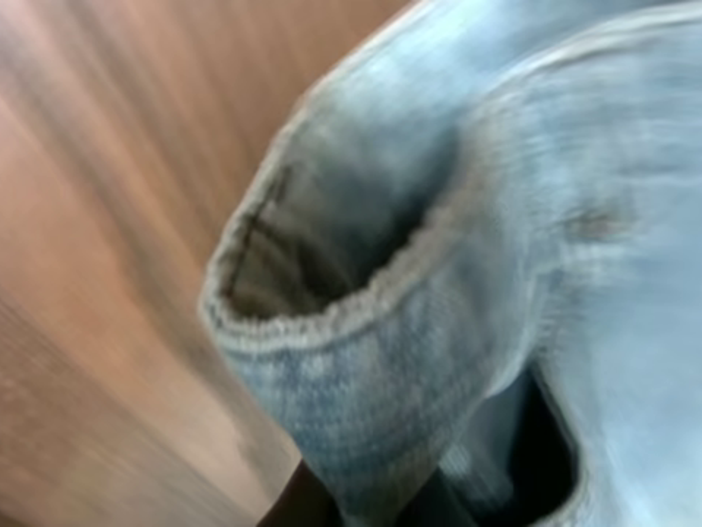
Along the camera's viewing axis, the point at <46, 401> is 14.8 centimetres out.
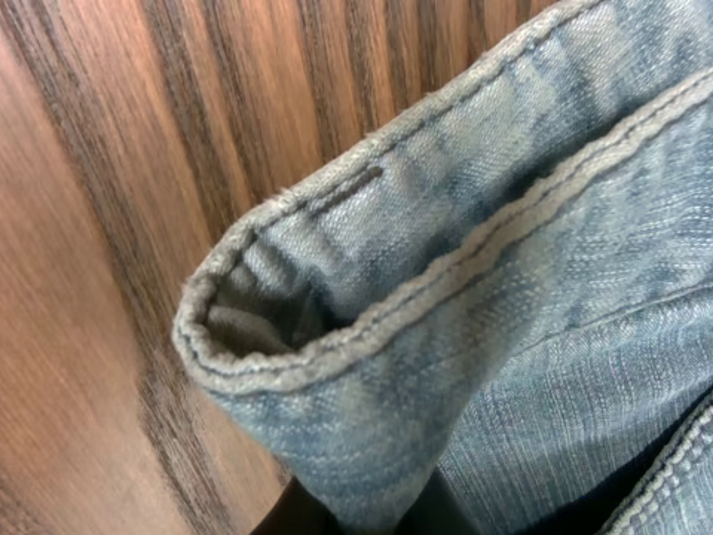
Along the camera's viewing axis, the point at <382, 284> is 7.7 centimetres out.
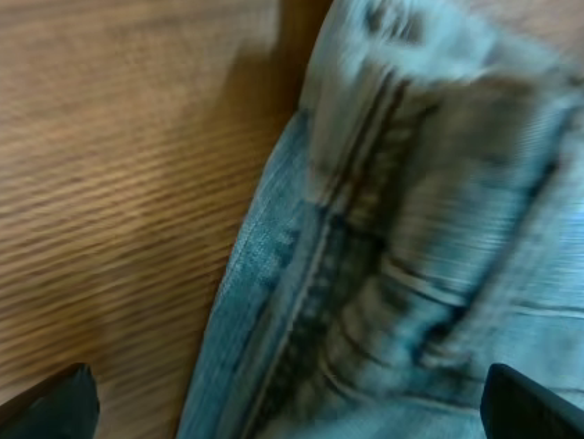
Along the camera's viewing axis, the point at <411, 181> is 11.2 centimetres out.
